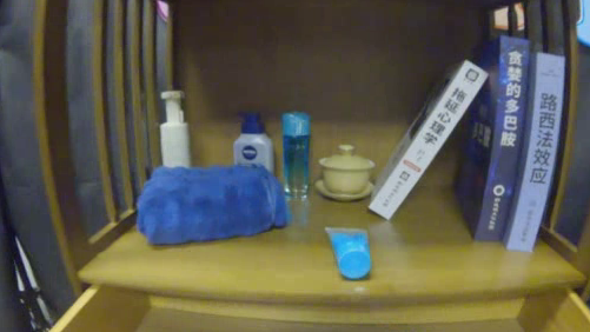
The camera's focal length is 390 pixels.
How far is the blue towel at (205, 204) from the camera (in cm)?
45.1
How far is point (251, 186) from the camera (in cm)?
44.2
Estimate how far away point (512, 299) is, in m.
0.425
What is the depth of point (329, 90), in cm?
60.4
